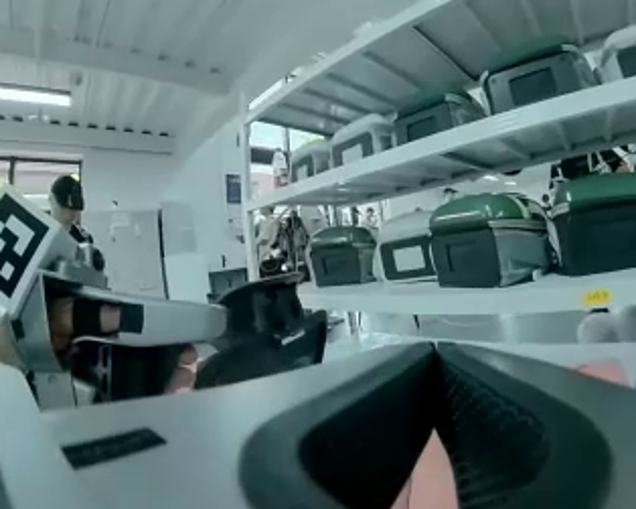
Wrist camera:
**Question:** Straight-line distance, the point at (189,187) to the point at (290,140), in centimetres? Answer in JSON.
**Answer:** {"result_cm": 181.1}

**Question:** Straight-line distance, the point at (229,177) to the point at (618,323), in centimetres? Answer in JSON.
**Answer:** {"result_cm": 503.4}

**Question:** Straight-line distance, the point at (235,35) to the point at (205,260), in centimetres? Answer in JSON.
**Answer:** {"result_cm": 304.5}

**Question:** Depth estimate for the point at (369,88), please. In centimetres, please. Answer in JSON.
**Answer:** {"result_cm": 123.3}

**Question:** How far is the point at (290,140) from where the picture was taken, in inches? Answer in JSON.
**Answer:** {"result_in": 205.7}

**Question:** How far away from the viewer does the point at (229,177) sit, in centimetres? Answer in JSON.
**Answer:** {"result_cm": 491.1}

